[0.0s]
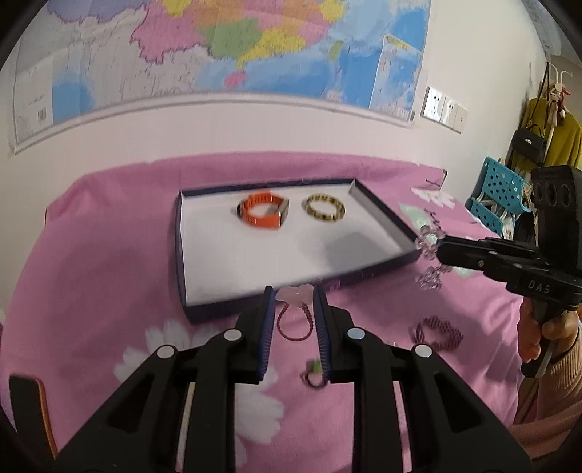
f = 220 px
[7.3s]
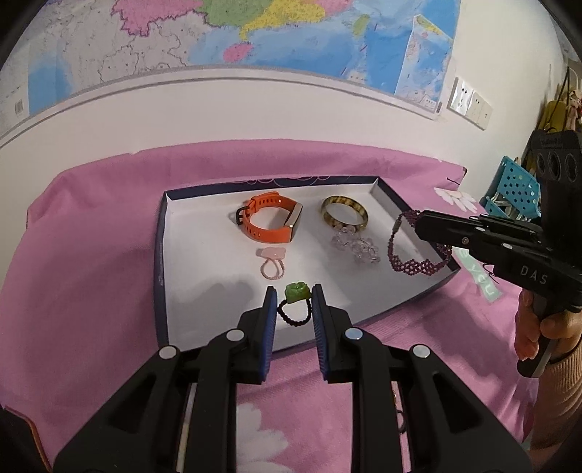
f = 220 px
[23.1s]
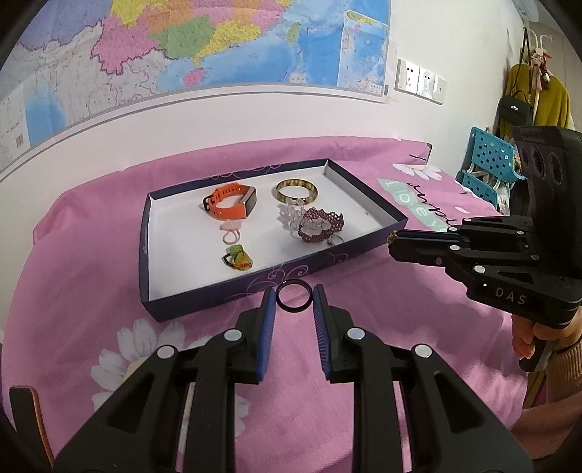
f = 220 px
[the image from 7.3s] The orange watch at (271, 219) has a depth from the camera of 9.9 inches.
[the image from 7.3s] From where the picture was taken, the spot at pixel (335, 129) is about 13.6 inches away.
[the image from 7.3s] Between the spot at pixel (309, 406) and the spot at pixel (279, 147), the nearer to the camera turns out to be the spot at pixel (309, 406).
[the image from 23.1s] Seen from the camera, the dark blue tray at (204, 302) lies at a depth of 6.8 inches.
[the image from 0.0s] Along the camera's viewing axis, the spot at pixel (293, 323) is 7.7 inches out.
